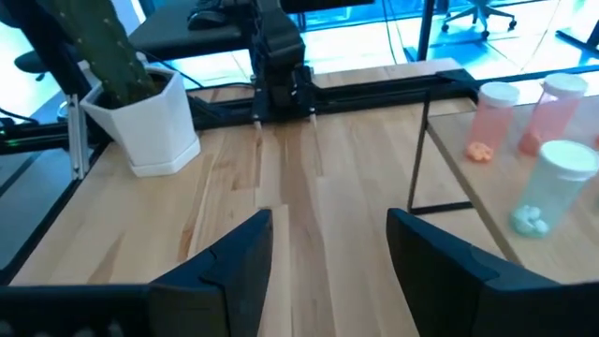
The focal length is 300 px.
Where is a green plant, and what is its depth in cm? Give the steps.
Location: (86, 17)
Opposite edges: (83, 57), (124, 31)
Span in pixels = √((124 − 83)² + (57 − 31)²) = 49 px
Actual span ≈ 6.2 cm
Depth = focal length × actual span / span in pixels = 300 × 6.2 / 49 = 38.0 cm
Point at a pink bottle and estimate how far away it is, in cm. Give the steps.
Location: (564, 85)
Opposite edges: (530, 154), (570, 75)
Span in pixels = √((570 − 530)² + (154 − 75)²) = 89 px
Actual span ≈ 6.4 cm
Depth = focal length × actual span / span in pixels = 300 × 6.4 / 89 = 21.6 cm
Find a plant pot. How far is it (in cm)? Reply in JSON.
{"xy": [148, 125], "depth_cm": 44.5}
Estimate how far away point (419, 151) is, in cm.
33.4
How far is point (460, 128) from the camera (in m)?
0.28
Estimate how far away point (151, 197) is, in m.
0.47
